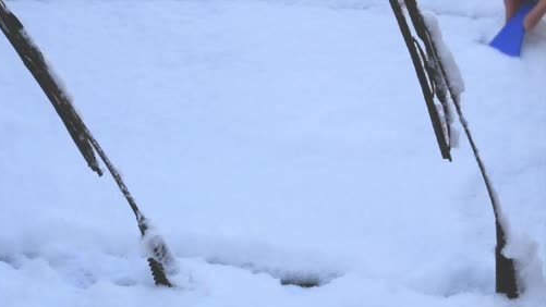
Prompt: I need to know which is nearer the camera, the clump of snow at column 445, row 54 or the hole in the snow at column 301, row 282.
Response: clump of snow

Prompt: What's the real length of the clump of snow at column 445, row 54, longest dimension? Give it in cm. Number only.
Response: 15.7

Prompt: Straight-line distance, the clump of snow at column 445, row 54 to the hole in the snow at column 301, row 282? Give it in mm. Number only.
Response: 584

